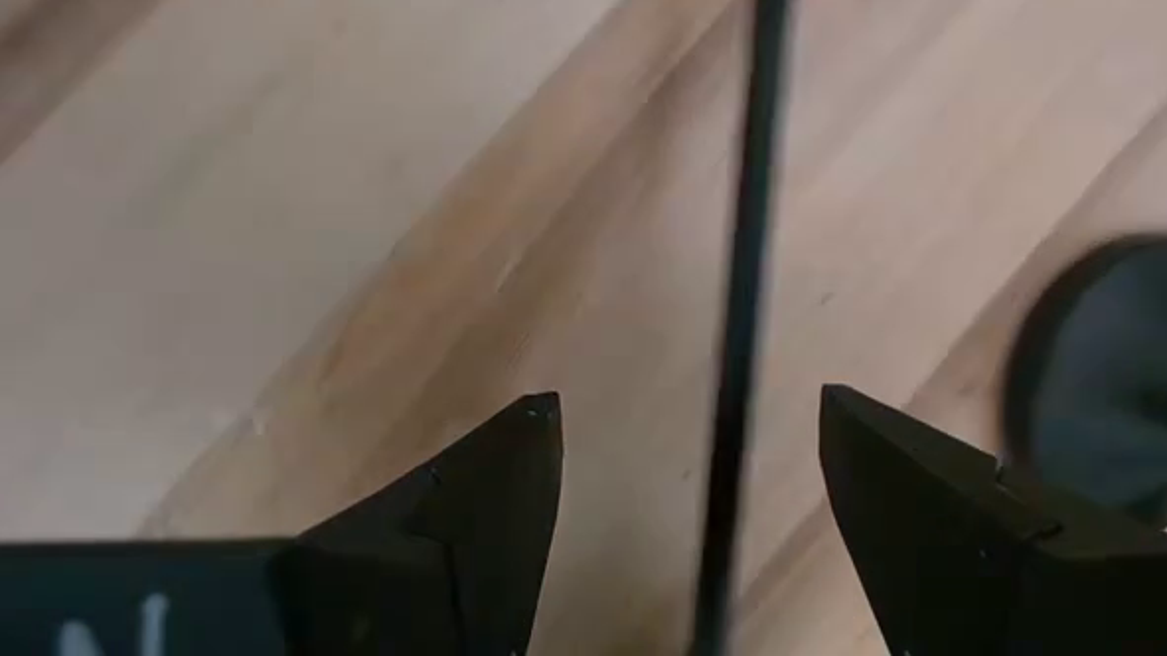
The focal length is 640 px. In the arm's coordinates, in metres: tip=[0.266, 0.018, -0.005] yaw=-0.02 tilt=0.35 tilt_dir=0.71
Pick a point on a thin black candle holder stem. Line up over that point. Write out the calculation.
Thin black candle holder stem: at (741, 340)
Spot straight below the gripper: (680, 405)
Gap right in the picture ≈ 0.011 m
Gap up in the picture ≈ 0.012 m
Picture right, in the arm's axes = (cos(yaw), sin(yaw)) = (cos(-0.02), sin(-0.02)) = (1.000, -0.020)
Picture up, in the arm's axes = (-sin(yaw), cos(yaw)) = (0.020, 1.000)
Move = gap right * picture right + gap up * picture up = 0.011 * (1.000, -0.020) + 0.012 * (0.020, 1.000) = (0.011, 0.012) m
Target = tip + move = (0.266, 0.018) + (0.011, 0.012) = (0.277, 0.030) m
Length of the move = sqrt(0.011^2 + 0.012^2) = 0.016 m
Lined up to begin with (within 0.02 m)? 0.016 < 0.02, so yes
